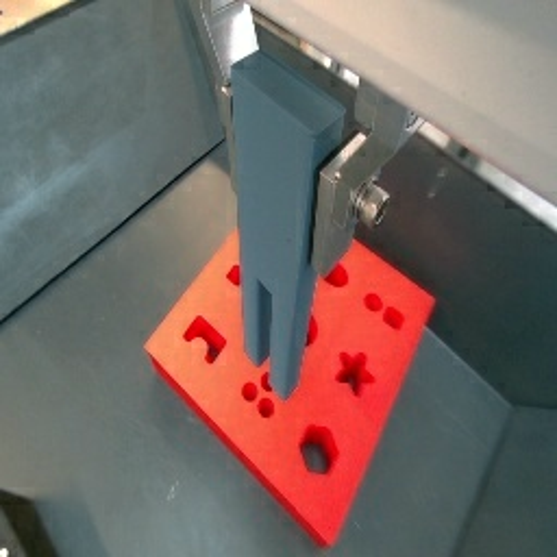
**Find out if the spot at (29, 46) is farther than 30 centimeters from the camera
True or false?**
True.

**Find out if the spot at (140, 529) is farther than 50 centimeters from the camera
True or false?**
False.

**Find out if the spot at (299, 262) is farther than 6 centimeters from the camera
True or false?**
True.

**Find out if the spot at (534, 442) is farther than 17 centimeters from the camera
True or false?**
True.

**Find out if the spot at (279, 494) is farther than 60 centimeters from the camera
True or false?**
False.

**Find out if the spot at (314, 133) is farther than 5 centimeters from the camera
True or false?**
True.

